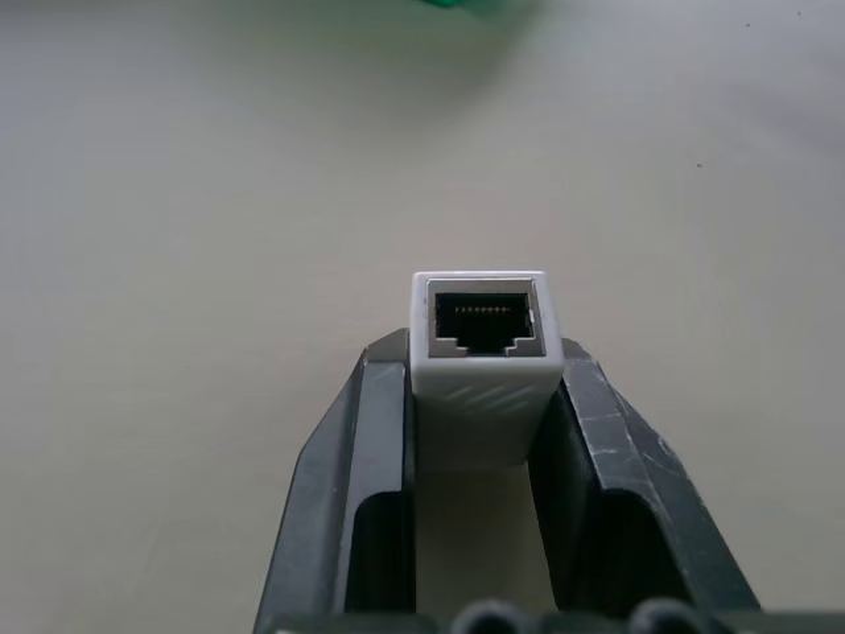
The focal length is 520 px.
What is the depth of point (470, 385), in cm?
7.1
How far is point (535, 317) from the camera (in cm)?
7.5
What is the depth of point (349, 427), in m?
0.067
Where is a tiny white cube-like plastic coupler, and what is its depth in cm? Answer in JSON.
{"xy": [485, 336], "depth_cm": 8.1}
